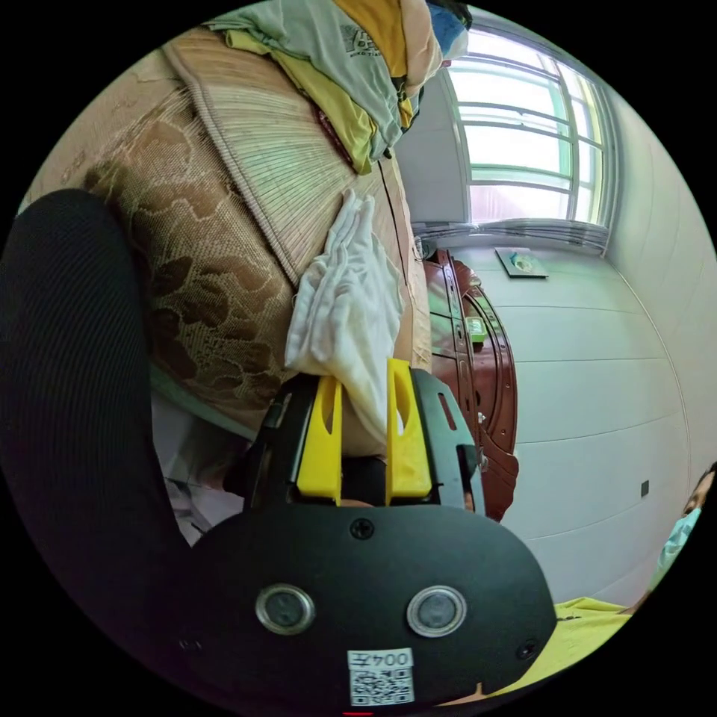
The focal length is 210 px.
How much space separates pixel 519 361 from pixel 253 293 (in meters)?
2.316

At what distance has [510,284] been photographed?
90.95 inches

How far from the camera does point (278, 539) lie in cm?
4.2

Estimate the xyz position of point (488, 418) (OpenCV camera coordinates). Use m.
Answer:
(1.002, 0.409, 1.498)

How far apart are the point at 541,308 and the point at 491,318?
84.7 centimetres

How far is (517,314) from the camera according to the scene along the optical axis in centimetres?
205.3

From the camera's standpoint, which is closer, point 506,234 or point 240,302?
point 240,302

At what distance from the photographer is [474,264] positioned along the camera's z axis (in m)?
2.683

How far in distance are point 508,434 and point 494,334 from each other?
0.991m

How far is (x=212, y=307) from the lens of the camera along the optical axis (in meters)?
0.166

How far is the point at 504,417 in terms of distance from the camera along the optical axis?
147.1 cm

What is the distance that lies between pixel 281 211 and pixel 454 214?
3457 mm

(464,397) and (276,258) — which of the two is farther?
(464,397)

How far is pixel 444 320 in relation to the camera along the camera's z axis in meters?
1.819

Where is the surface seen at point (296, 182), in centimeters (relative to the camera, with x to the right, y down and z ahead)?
(-8.7, -23.9, 20.4)

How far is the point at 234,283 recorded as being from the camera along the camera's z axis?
6.42 inches

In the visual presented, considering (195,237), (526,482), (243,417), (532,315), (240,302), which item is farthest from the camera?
(532,315)

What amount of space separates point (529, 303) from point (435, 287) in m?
1.302

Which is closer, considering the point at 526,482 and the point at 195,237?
the point at 195,237

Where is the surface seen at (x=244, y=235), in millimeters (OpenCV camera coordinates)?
(-105, -116, 148)

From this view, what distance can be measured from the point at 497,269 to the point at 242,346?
11.129ft

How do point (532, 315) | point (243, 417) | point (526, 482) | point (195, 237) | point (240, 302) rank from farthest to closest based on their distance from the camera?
point (532, 315) → point (526, 482) → point (243, 417) → point (240, 302) → point (195, 237)

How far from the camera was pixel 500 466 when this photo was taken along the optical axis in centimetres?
128.1
